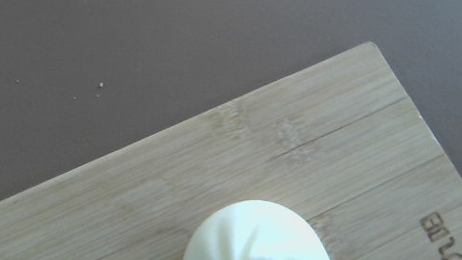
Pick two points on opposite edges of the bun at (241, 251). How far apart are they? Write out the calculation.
Real size ≈ 5.5 cm
Endpoints: (185, 251), (326, 251)
Apparent size = 326 - 185 = 141 px
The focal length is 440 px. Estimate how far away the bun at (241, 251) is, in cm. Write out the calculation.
Depth = focal length × real size / apparent size = 440 × 5.5 / 141 = 17.2 cm
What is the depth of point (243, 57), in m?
0.237
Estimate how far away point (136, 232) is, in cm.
19.5
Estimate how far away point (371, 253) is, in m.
0.192
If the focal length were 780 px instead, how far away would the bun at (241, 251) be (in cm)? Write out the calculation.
Depth = focal length × real size / apparent size = 780 × 5.5 / 141 = 30.4 cm
